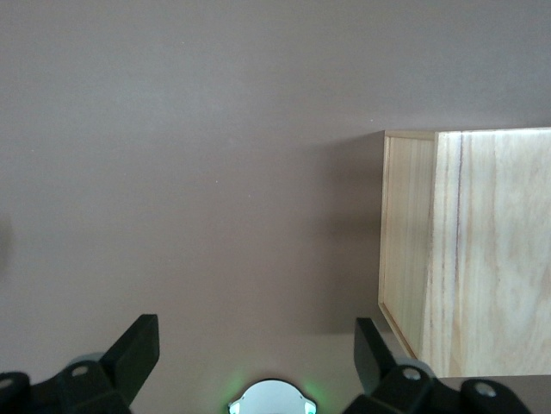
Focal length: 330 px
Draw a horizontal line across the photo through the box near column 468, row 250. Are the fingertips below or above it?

below

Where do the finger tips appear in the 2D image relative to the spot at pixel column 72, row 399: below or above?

above

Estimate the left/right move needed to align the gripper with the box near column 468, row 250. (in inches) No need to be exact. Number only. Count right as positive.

+10

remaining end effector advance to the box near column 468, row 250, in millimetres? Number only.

261

